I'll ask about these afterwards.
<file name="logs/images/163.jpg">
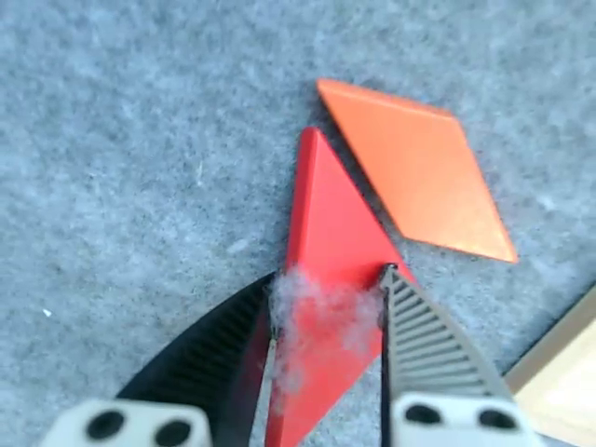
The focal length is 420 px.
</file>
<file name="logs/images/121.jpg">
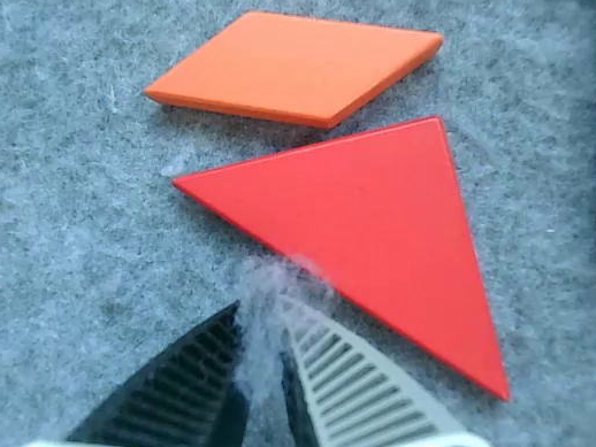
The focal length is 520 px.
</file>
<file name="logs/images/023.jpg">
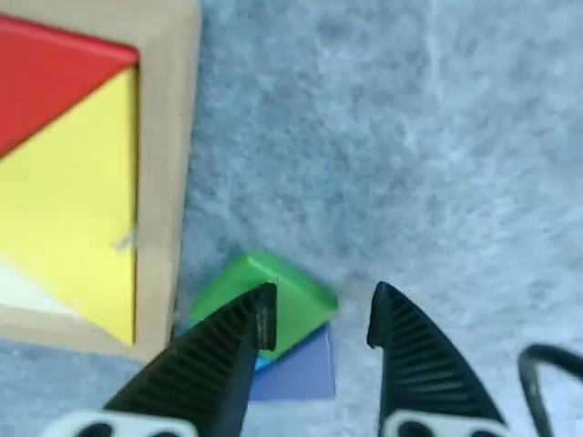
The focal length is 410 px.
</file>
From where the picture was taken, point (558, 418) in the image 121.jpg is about 12 cm away.
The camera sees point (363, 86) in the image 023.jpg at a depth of 9 cm.
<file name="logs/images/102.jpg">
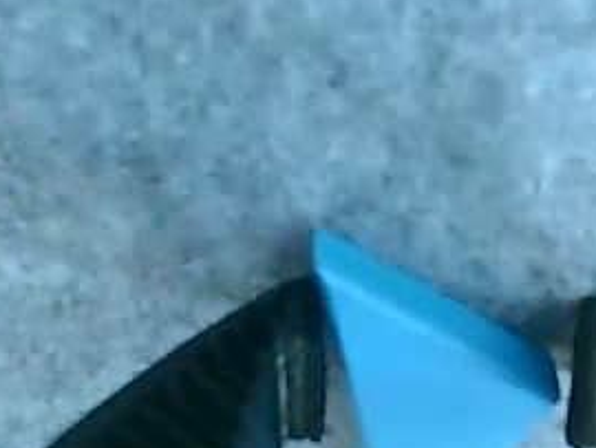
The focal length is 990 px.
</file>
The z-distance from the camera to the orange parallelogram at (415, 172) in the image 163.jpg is 11 cm.
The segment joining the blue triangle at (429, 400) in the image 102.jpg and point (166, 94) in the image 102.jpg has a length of 4 cm.
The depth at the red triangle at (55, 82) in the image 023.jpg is 8 cm.
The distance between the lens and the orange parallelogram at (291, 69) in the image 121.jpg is 13 cm.
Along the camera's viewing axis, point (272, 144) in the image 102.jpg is 11 cm out.
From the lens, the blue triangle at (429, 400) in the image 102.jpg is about 11 cm away.
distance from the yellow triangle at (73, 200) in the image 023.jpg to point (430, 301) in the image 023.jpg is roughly 11 cm
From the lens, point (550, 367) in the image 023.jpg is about 16 cm away.
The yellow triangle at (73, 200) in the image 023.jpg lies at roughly 10 cm from the camera.
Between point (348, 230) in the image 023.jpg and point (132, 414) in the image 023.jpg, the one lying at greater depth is point (348, 230) in the image 023.jpg.
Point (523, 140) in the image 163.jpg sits 10 cm from the camera.
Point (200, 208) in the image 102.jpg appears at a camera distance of 11 cm.
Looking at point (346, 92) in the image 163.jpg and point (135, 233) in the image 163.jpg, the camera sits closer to point (346, 92) in the image 163.jpg.
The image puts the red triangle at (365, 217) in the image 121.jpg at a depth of 12 cm.
